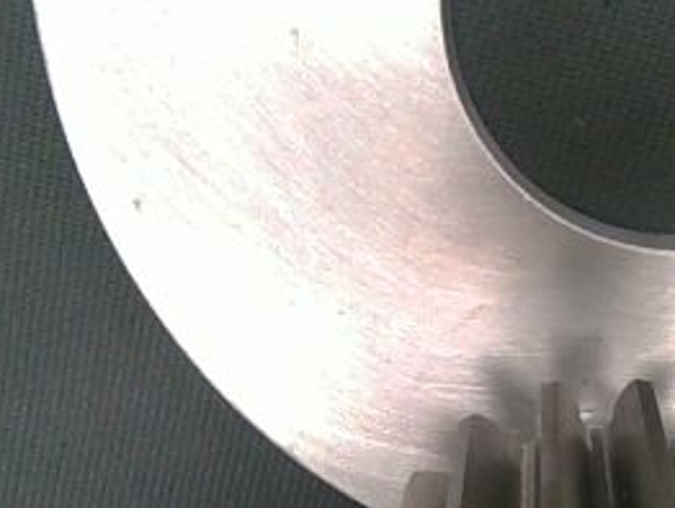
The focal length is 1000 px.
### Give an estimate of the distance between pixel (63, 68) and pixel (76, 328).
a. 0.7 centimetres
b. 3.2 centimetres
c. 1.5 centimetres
b. 3.2 centimetres

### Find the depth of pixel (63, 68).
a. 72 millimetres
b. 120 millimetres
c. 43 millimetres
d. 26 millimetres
b. 120 millimetres

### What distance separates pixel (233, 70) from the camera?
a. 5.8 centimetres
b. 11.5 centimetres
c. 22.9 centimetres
b. 11.5 centimetres

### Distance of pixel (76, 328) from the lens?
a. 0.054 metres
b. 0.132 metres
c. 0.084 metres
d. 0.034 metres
b. 0.132 metres

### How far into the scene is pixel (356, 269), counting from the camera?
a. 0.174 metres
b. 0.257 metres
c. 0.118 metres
c. 0.118 metres

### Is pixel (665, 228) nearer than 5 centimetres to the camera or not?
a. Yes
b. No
b. No

